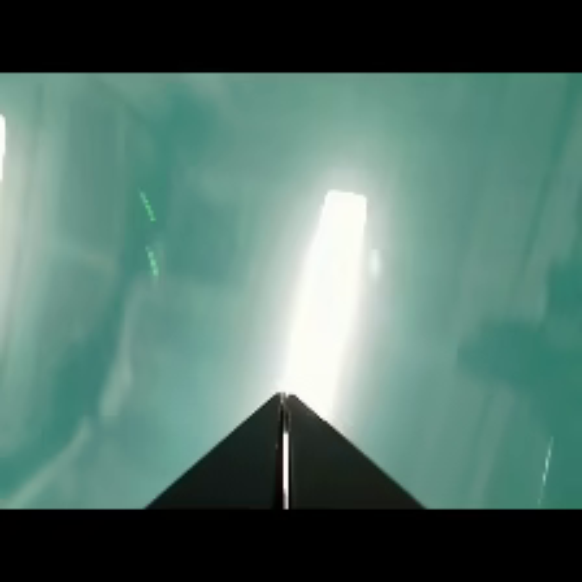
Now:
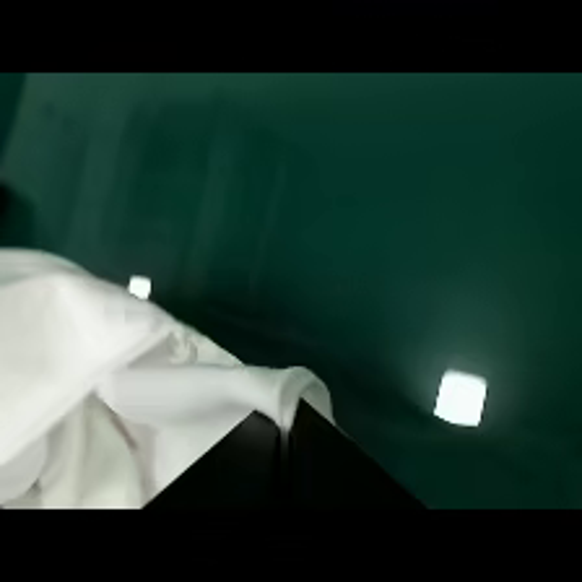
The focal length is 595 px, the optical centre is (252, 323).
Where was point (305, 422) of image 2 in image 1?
on the gripper
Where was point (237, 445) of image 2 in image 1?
on the gripper
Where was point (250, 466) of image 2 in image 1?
on the gripper
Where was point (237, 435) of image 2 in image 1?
on the gripper
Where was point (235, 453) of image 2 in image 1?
on the gripper
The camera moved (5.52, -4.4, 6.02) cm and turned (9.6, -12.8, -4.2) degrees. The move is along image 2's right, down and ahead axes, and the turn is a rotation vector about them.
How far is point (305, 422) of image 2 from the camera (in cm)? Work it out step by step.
Match in image 1: it moves with the camera, so can't triangulate
Estimated depth ≈ 14.6 cm
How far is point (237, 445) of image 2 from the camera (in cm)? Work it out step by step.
Match in image 1: it moves with the camera, so can't triangulate
Estimated depth ≈ 13.2 cm
